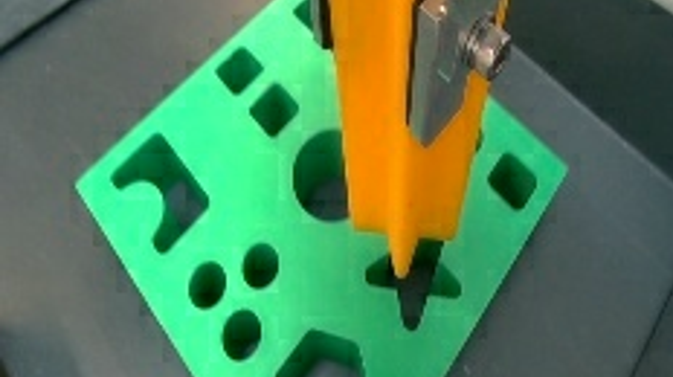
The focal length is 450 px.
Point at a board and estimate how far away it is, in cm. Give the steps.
Pixel: (207, 218)
Edges: (119, 142), (456, 353)
Apparent span = √((456 − 119)² + (353 − 142)²) = 398 px
Actual span ≈ 23.8 cm
Distance = focal length × actual span ÷ apparent span = 450 × 23.8 ÷ 398 = 26.9 cm
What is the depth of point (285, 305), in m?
0.260
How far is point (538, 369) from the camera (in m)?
0.295
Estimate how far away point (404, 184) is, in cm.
17.5
